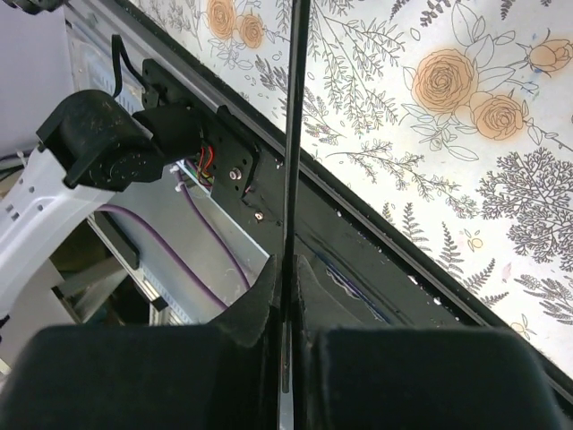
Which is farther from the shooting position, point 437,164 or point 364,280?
point 364,280

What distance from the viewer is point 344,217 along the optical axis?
328mm

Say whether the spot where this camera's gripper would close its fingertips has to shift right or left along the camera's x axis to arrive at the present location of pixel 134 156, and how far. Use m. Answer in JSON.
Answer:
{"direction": "left", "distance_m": 0.142}

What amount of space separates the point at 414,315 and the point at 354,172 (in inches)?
5.64

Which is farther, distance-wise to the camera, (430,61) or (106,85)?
(106,85)

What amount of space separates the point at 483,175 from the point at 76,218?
1.173 ft

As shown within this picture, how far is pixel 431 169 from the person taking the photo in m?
0.255

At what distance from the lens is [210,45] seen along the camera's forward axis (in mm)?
349

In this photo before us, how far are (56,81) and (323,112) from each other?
0.520 m

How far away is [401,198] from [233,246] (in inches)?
10.21

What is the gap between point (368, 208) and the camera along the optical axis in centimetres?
30.6

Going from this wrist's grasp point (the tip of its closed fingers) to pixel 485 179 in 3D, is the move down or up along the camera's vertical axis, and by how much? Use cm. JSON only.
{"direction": "up", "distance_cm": 4.6}

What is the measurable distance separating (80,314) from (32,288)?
0.304 meters

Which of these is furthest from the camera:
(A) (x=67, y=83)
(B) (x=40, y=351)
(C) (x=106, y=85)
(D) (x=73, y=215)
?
(A) (x=67, y=83)

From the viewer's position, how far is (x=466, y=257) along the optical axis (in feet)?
0.872

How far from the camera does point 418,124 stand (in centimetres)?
24.8

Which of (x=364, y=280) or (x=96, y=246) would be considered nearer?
(x=364, y=280)

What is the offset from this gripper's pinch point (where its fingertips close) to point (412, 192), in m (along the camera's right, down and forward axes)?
(0.097, -0.040, 0.124)

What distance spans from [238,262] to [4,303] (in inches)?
10.14

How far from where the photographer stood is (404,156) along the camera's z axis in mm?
265

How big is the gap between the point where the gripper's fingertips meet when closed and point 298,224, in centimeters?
22.1

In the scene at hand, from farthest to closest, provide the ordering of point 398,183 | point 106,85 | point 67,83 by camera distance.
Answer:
1. point 67,83
2. point 106,85
3. point 398,183

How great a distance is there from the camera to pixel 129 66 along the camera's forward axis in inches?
17.92

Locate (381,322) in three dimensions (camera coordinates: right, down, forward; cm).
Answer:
(9.0, 10.2, 34.3)

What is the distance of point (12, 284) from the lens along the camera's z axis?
35.0 centimetres

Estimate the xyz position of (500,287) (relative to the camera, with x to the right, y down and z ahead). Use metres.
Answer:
(0.156, 0.051, 0.258)

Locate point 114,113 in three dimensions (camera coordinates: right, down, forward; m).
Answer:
(-0.160, -0.096, 0.316)
